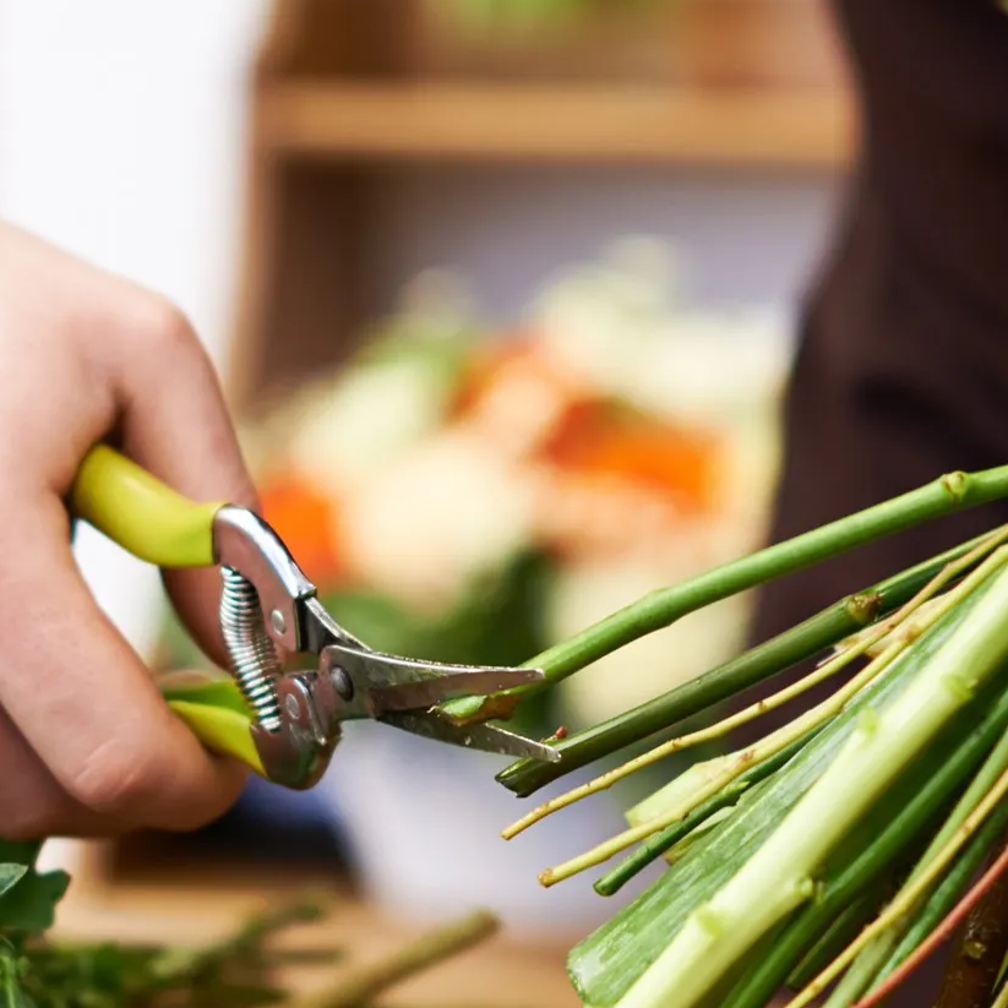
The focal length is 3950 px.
Need depth of the bundle of stems from the camera. A rough figure will do.
Answer:
57 cm.
For the log: distance between the pruning shears at (x=288, y=637) and the bundle of stems at (x=891, y=855)? A rough figure will do.
Answer:
11 cm.
i need the depth for the shear spring
A rough figure will do.
Answer:
62 cm.
